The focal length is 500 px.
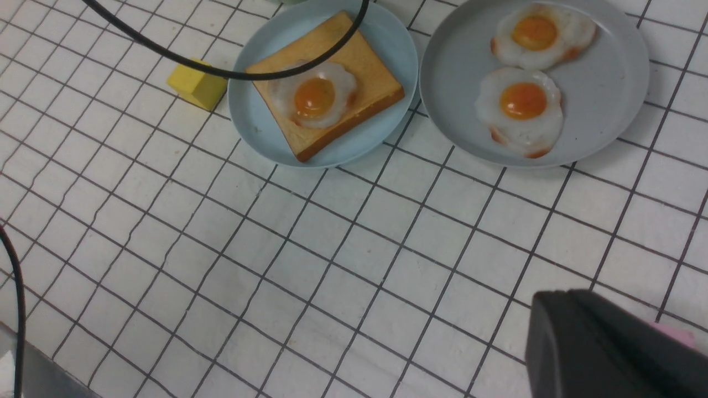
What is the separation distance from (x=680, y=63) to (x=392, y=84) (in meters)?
0.239

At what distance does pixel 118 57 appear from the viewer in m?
0.566

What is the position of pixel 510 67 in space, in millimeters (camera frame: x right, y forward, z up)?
(129, 446, 125)

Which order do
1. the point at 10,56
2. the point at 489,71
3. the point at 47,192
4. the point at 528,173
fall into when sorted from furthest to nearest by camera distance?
the point at 10,56, the point at 47,192, the point at 489,71, the point at 528,173

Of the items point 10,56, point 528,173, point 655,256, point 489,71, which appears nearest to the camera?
point 655,256

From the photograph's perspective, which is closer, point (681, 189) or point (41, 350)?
point (681, 189)

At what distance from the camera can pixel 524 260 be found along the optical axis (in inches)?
15.44

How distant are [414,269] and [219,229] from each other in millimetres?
184

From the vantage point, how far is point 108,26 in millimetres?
587

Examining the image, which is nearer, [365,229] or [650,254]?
[650,254]

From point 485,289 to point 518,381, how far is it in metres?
0.069

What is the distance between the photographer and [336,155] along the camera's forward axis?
459 mm

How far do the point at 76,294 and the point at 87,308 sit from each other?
20mm

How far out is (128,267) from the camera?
0.471 meters

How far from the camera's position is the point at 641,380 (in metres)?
0.082

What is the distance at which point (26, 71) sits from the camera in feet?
1.944

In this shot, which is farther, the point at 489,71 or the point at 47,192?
the point at 47,192

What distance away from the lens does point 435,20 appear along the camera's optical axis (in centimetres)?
48.7

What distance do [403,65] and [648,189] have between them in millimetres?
233

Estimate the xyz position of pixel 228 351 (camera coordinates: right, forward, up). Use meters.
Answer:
(-0.114, 0.422, -0.120)

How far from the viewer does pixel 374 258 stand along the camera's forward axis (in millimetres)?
420

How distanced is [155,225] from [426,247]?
260 mm

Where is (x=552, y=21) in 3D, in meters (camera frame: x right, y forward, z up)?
(0.166, 0.445, 0.165)
